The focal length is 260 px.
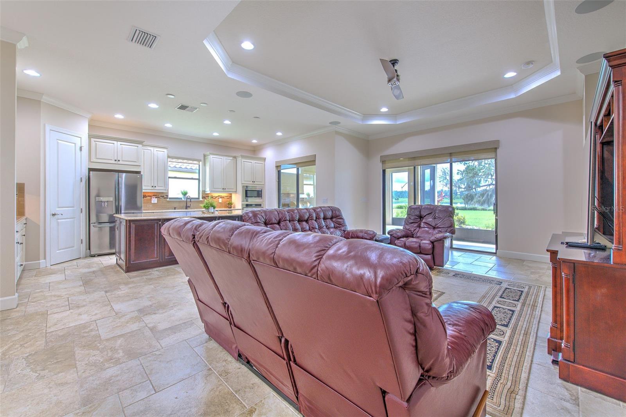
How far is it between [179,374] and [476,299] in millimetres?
2994

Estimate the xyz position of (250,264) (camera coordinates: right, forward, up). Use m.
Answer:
(-0.27, 1.13, -0.24)

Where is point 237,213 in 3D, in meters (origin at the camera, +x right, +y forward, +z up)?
(-1.75, 6.07, -0.13)

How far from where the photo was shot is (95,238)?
208 inches

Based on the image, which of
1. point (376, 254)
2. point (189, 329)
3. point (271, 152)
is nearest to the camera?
point (376, 254)

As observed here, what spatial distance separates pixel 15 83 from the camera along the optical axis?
273cm

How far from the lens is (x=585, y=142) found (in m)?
3.70

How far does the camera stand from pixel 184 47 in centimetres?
297

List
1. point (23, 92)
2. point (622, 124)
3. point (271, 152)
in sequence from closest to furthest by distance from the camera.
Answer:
point (622, 124)
point (23, 92)
point (271, 152)

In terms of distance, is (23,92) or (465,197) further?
(465,197)

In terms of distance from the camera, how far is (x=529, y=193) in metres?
4.80

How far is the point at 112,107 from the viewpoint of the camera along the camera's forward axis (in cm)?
493

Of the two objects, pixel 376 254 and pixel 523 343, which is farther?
pixel 523 343

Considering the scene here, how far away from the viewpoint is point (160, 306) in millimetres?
2869

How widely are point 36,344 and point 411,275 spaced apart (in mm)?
2984

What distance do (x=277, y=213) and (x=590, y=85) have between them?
4581mm

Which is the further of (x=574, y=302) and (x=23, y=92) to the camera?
(x=23, y=92)

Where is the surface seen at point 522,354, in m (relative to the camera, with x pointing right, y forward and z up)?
(1.55, 1.95, -1.08)

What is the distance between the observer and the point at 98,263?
475cm

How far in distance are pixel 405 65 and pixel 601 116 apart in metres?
2.25

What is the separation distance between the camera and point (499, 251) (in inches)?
203

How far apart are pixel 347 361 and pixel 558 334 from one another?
6.22ft

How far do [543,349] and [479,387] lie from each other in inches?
43.3
